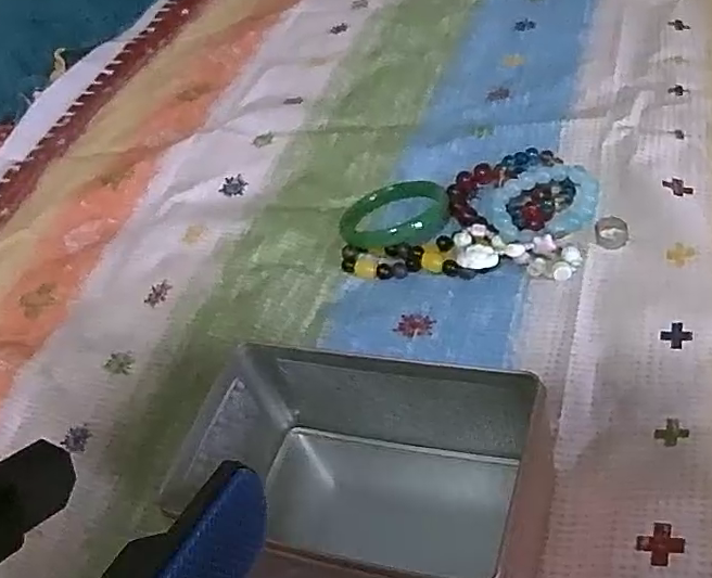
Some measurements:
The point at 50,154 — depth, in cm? approximately 67.9 centimetres
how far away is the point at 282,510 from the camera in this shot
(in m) approximately 0.317 metres
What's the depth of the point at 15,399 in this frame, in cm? approximately 42.4 centimetres
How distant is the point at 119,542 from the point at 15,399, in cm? approximately 16.0 centimetres
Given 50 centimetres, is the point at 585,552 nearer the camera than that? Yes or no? yes
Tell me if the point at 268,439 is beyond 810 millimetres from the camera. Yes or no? no
